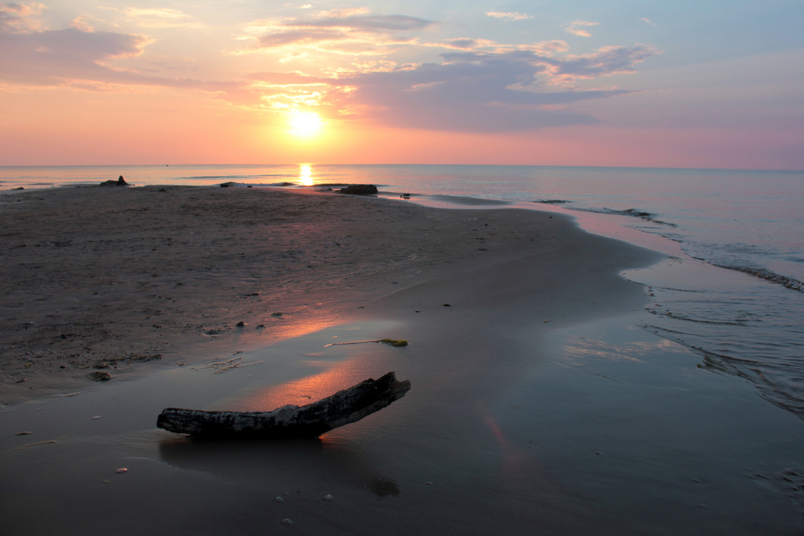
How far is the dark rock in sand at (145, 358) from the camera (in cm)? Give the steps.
Opposite edges: (124, 358), (161, 358)
Real size ≈ 35.1 cm
Size in pixels = 161 − 124 = 37 px
Focal length ≈ 410 px
Distance from the camera = focal length × real size / size in pixels = 410 × 35.1 / 37 = 388.9 cm
